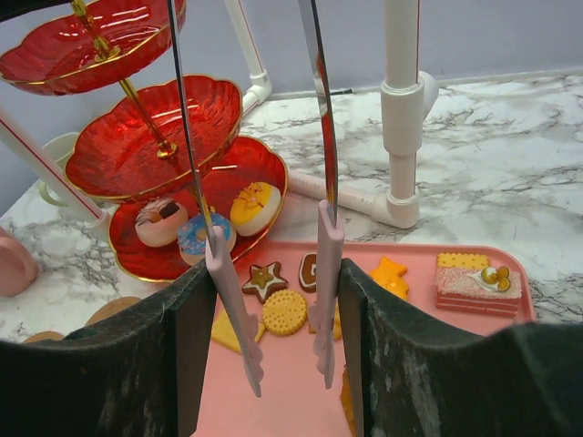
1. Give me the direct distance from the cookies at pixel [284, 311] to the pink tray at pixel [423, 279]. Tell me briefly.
Looks like 142 mm.
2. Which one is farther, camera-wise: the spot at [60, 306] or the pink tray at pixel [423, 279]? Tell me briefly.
That's the spot at [60, 306].
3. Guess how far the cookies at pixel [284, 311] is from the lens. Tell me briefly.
I'd estimate 360 mm.
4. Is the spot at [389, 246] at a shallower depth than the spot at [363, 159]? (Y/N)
Y
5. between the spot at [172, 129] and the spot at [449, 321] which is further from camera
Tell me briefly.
The spot at [172, 129], by depth.
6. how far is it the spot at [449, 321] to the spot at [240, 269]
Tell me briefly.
Straight line: 229 mm.
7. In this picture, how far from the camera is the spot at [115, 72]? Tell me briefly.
It's 256 mm away.
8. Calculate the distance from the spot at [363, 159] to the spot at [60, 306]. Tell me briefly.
Approximately 451 mm.
